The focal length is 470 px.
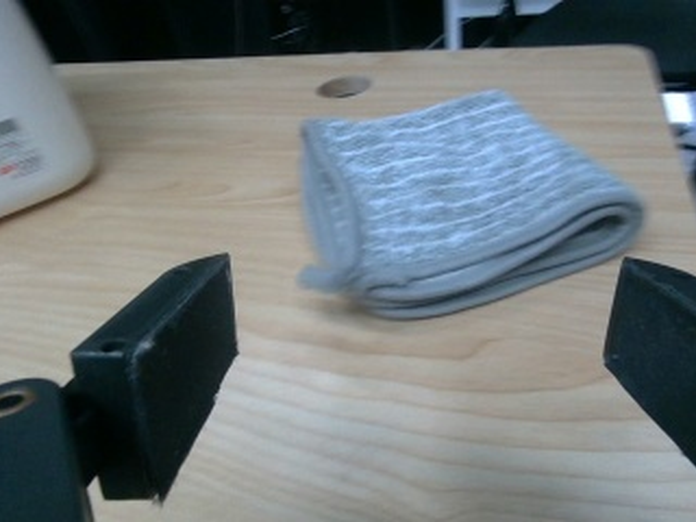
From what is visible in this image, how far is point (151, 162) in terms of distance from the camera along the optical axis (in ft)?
1.22

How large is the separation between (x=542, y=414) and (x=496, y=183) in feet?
0.41

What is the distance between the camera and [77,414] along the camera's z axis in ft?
0.22

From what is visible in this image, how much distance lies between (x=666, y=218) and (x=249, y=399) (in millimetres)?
217

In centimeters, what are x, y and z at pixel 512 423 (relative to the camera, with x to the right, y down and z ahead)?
(5.8, 5.8, 16.4)

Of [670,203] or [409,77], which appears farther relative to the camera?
[409,77]

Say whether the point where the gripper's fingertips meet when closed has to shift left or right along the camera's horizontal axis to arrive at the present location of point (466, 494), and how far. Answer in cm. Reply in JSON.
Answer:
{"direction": "right", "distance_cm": 2.3}

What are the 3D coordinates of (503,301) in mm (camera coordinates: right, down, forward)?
(70, 18, 207)

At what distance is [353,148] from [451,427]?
164mm

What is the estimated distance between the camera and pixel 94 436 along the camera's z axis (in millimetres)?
67

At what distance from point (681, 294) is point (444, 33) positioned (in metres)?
2.07

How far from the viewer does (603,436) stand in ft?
0.51

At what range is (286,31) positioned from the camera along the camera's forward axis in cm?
183.9

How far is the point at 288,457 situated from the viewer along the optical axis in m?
0.17

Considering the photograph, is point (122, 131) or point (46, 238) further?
point (122, 131)

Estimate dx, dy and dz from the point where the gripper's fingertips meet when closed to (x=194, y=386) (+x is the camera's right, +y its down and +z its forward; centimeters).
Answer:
(-4.1, 1.3, -3.0)

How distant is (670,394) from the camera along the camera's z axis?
7.6 cm

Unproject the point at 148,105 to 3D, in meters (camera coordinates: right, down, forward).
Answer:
(-0.193, -0.152, 0.469)

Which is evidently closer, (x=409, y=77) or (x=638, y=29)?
(x=409, y=77)

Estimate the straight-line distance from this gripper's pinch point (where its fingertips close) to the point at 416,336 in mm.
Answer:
94

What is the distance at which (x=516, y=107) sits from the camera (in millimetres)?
290

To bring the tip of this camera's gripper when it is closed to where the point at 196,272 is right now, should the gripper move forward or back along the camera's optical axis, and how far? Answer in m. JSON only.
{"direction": "back", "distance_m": 0.021}

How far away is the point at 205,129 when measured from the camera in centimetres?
40.2

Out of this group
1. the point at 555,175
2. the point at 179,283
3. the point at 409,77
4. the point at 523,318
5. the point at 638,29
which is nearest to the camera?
the point at 179,283

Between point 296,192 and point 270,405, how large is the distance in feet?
0.50

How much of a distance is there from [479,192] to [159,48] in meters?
1.55

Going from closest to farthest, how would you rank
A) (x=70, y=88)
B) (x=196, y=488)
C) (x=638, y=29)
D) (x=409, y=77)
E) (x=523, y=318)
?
(x=196, y=488), (x=523, y=318), (x=409, y=77), (x=70, y=88), (x=638, y=29)
